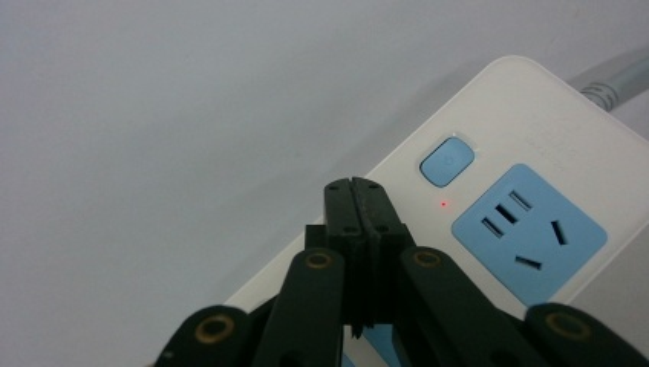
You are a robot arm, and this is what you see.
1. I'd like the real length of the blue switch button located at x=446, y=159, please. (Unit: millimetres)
19 millimetres
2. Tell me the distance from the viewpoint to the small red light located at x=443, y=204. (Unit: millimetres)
111 millimetres
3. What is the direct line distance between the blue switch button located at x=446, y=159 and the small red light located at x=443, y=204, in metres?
0.016 metres
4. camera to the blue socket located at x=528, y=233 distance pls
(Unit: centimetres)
10.6 centimetres
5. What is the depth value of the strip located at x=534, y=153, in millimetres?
112 millimetres
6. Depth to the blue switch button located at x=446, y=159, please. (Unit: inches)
4.5 inches
